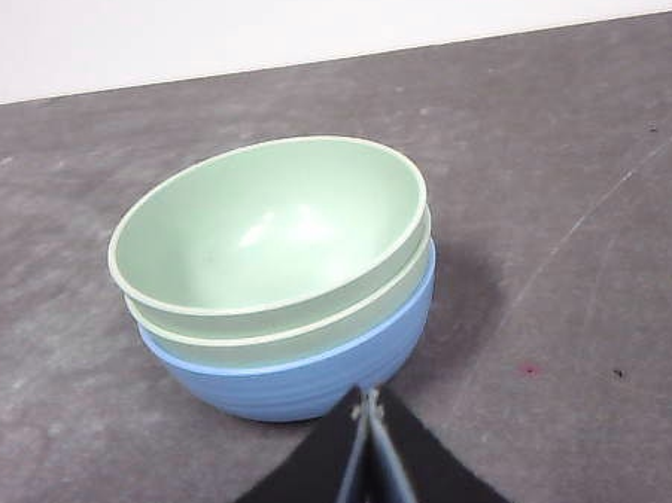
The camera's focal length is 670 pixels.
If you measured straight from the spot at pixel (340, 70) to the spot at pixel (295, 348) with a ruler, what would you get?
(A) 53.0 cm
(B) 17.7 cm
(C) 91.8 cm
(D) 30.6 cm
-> A
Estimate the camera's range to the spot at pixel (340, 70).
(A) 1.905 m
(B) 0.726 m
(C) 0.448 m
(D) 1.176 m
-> B
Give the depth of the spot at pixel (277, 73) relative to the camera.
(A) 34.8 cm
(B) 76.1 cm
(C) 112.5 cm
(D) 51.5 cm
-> B
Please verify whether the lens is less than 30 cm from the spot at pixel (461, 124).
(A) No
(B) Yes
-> A
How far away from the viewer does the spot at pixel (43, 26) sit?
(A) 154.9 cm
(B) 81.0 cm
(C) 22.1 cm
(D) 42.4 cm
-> B
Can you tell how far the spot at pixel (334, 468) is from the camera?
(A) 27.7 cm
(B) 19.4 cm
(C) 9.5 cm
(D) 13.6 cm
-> C
